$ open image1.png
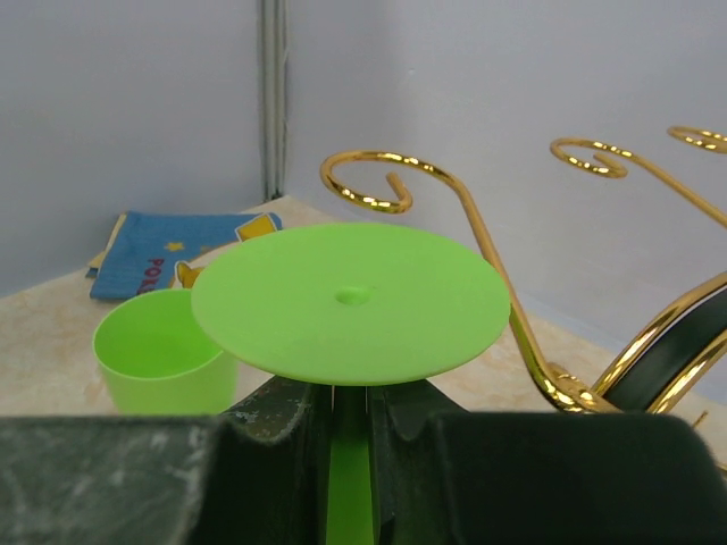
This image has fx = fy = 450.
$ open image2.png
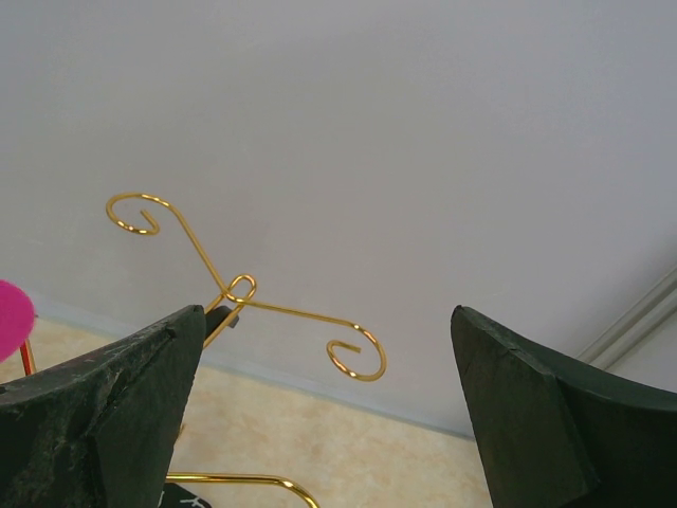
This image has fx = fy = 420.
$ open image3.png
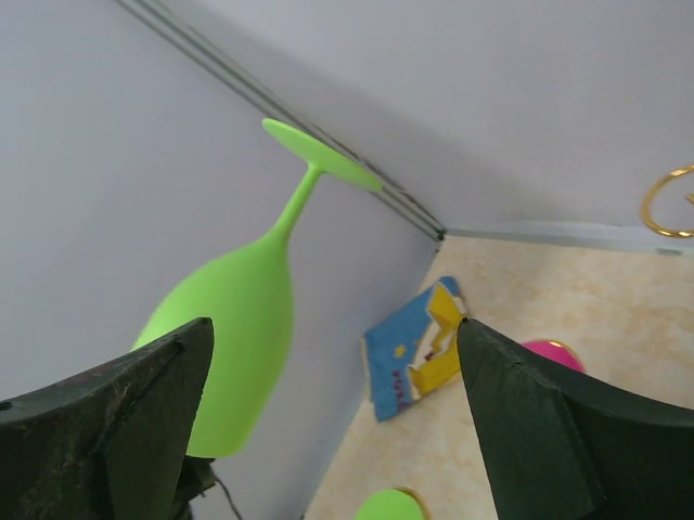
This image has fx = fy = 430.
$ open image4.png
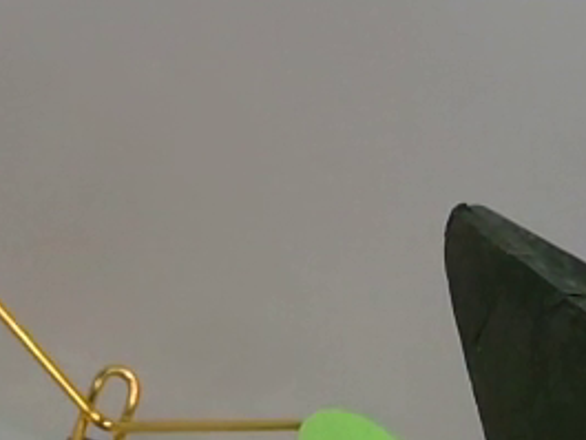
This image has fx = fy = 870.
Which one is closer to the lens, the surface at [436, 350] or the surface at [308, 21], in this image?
surface at [308, 21]
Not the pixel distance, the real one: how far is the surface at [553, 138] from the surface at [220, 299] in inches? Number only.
9.2
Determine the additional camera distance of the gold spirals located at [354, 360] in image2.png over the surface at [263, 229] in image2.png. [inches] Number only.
4.6
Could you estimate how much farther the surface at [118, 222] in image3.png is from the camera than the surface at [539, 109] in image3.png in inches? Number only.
7.8
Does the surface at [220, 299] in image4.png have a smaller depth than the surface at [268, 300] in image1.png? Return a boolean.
False
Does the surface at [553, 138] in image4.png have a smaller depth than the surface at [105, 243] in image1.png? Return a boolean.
True
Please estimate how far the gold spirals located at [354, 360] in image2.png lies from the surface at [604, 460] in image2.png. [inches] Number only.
21.9
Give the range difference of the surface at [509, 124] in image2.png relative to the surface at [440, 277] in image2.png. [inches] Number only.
-4.2
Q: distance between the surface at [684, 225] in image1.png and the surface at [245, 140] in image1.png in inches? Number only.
26.1
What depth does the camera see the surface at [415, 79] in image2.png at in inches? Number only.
15.8
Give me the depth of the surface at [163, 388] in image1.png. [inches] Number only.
9.8
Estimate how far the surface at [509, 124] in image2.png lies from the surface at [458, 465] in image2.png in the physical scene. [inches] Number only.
19.7
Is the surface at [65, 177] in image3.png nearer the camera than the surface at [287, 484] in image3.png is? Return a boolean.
True
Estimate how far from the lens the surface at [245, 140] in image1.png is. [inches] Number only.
30.9
